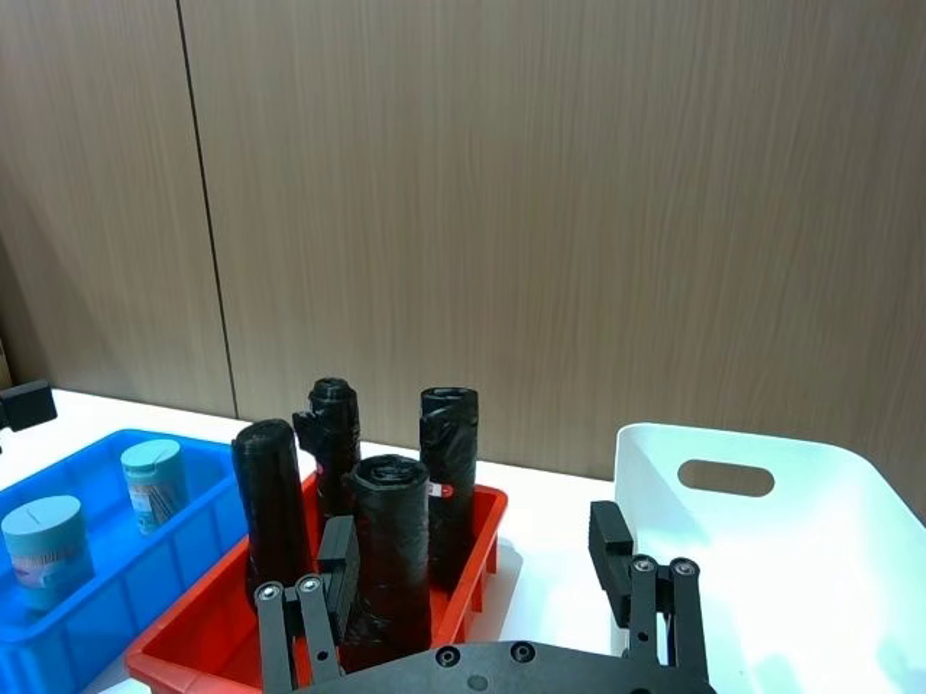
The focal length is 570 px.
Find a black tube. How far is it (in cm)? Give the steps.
Location: (265, 447)
Opposite edges: (245, 514), (303, 508)
Span in pixels = √((303 - 245)² + (514 - 508)²) = 58 px
Physical span ≈ 3.8 cm
Distance from the camera = focal length × physical span / span in pixels = 570 × 3.8 / 58 = 37.3 cm
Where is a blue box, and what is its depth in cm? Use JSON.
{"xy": [52, 654], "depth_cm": 34.8}
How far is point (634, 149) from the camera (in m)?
0.511
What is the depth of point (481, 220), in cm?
57.7
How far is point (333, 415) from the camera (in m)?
0.455
